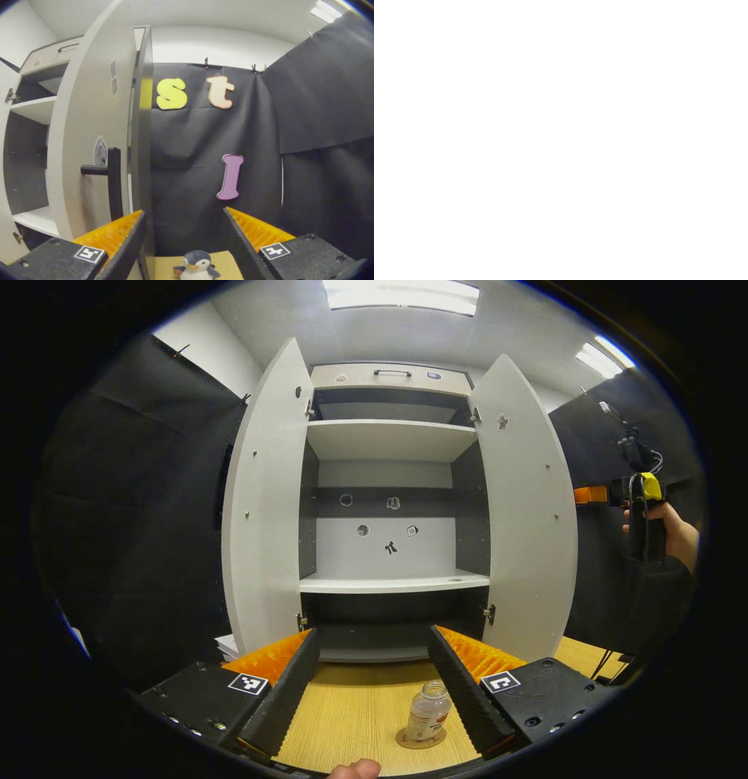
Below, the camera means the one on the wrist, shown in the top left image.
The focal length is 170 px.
**I need to know if point column 306, row 153 is closer than 1000 millimeters to the camera. True or false?**
True.

**I need to know if the small penguin toy at column 196, row 269 is closer than 300 millimeters to the camera. True or false?**
False.

**I need to know if point column 157, row 140 is closer than 1000 millimeters to the camera. True or false?**
True.

**I need to know if point column 162, row 260 is closer than 300 millimeters to the camera. True or false?**
False.

**I need to know if point column 159, row 90 is closer than 500 millimeters to the camera. True or false?**
False.

**I need to know if point column 220, row 243 is closer than 2000 millimeters to the camera. True or false?**
True.

**Estimate depth: point column 240, row 135. Reply in plain English.**
In this image, the depth of point column 240, row 135 is roughly 904 millimeters.

**Please give distance of the small penguin toy at column 196, row 269 from point column 215, row 28. Reply in plain English.**
The straight-line distance between the small penguin toy at column 196, row 269 and point column 215, row 28 is 1866 millimeters.

